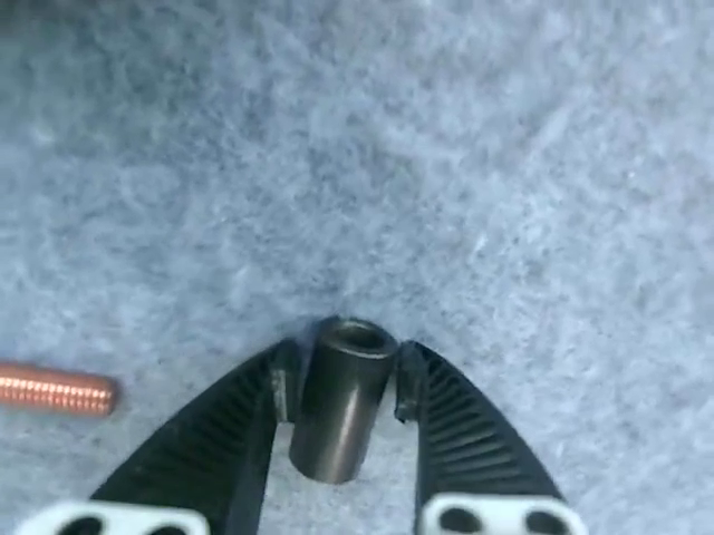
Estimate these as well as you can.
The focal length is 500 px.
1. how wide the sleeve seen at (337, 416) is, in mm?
17 mm
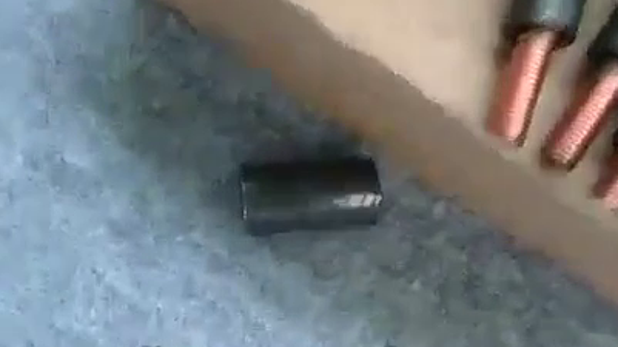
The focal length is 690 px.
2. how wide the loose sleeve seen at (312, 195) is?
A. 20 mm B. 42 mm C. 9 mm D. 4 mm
A. 20 mm
